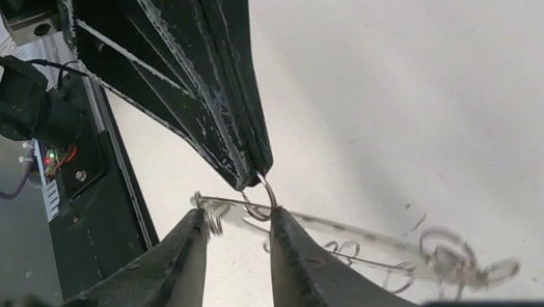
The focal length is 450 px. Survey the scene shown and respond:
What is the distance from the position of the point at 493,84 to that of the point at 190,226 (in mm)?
339

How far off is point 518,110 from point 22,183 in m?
0.607

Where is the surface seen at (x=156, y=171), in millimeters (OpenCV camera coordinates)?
(-136, 21, 517)

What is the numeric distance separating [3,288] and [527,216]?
0.613 meters

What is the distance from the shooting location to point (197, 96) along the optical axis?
145 mm

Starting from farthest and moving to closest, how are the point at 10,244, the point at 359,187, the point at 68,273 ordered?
the point at 10,244
the point at 68,273
the point at 359,187

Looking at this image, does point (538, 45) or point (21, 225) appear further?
point (21, 225)

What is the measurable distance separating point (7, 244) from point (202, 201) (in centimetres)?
33.5

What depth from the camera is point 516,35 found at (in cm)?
38.7

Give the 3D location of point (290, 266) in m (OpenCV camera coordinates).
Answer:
(0.004, 0.024, 0.097)

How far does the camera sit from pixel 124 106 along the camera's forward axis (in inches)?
22.84

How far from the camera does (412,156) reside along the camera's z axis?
1.283 feet

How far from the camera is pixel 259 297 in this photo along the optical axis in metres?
0.410

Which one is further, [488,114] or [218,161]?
[488,114]

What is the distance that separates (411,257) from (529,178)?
0.105m

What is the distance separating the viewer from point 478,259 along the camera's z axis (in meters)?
0.343

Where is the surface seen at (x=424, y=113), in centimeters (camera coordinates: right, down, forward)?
(13.1, -3.4, 39.9)

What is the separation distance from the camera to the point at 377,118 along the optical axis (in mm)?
417

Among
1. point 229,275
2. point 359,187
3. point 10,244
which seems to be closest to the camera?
point 359,187

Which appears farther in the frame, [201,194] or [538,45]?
[201,194]

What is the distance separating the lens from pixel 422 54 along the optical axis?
0.418m

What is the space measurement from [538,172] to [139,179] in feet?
1.311

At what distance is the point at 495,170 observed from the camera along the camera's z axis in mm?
359
